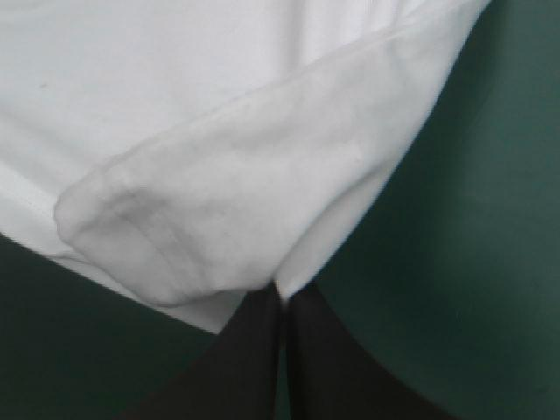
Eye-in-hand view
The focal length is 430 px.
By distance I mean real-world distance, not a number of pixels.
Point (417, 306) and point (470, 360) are 3.3 cm apart.
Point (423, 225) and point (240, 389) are 18.5 cm apart.
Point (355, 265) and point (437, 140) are 8.2 cm apart.
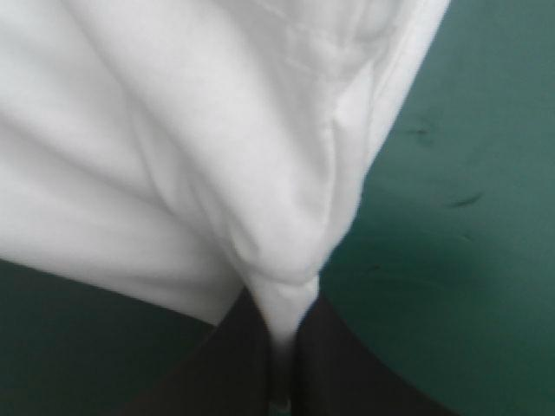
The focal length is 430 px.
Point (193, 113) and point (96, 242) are 4.7 cm apart.
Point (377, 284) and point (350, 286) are 0.7 cm apart.
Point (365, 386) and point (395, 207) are 5.6 cm apart.
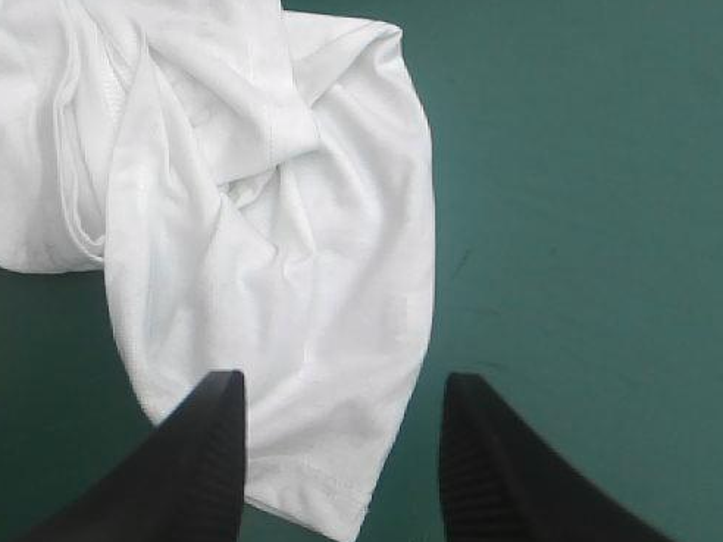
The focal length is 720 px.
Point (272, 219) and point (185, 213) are 3.9 cm apart.
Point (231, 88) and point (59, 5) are 9.0 cm apart.
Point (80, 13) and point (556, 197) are 23.1 cm apart.
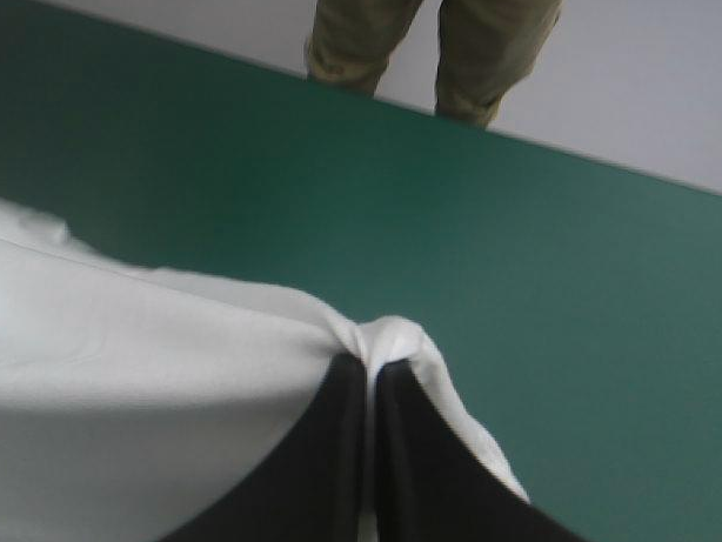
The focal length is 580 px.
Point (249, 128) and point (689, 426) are 46.1 cm apart.
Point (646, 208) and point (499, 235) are 14.7 cm apart.
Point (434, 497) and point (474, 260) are 45.4 cm apart.
